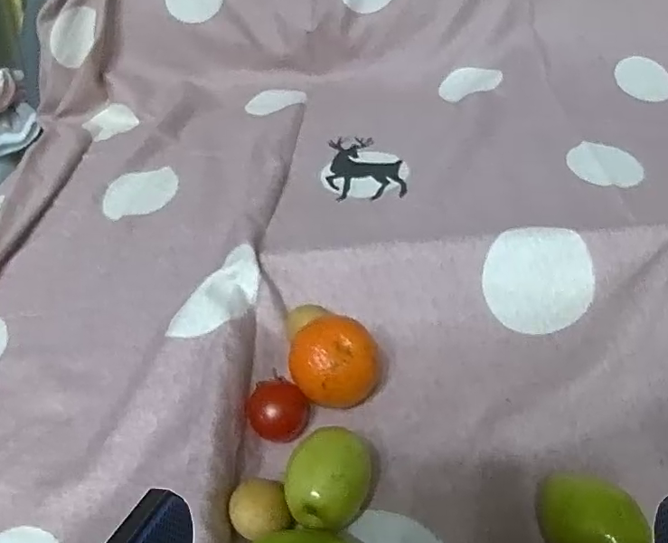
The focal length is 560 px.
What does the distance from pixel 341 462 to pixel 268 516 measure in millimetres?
37

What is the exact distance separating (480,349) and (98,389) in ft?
0.699

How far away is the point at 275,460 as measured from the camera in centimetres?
24.6

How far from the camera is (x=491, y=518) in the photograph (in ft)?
0.689

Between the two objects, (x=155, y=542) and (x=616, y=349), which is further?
(x=616, y=349)

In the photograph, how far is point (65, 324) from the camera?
0.333 metres

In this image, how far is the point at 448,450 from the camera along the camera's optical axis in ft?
0.787

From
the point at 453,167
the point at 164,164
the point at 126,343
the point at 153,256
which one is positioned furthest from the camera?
the point at 164,164

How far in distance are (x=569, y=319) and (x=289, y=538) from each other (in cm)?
19.3

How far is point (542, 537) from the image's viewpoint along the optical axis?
198mm

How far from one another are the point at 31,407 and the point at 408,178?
0.305 meters

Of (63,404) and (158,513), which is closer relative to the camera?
(158,513)

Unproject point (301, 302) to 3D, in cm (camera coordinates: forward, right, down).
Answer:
(31.2, -1.8, 1.7)

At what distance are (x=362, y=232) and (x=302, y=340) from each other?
4.82 inches

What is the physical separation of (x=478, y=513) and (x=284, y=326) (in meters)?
0.142

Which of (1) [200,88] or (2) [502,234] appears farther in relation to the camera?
(1) [200,88]

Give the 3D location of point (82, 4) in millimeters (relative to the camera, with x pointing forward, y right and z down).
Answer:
(530, -291, -301)

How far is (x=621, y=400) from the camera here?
24.3 centimetres

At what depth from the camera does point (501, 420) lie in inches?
9.71

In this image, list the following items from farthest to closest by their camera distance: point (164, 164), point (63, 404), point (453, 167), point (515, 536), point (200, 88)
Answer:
point (200, 88)
point (164, 164)
point (453, 167)
point (63, 404)
point (515, 536)

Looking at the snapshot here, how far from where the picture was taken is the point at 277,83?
58.7cm

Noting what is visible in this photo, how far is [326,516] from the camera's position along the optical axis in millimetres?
200

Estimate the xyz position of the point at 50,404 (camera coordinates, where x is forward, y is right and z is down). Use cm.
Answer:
(28.5, -16.6, 7.1)
